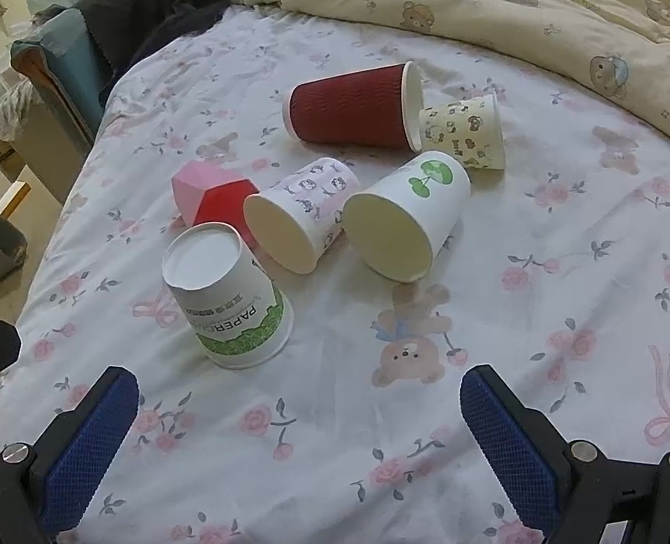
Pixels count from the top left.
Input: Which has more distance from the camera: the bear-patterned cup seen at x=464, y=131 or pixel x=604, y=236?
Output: The bear-patterned cup seen at x=464, y=131.
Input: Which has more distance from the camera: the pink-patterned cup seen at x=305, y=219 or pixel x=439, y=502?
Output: The pink-patterned cup seen at x=305, y=219.
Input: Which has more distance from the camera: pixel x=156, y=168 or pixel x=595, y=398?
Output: Pixel x=156, y=168.
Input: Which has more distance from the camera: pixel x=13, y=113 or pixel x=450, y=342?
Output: Pixel x=13, y=113.
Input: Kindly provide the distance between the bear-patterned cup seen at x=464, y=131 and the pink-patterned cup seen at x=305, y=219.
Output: 15.1 centimetres.
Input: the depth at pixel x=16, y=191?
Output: 151.3 centimetres.
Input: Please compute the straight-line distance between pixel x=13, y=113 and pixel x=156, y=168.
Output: 61.9 centimetres.
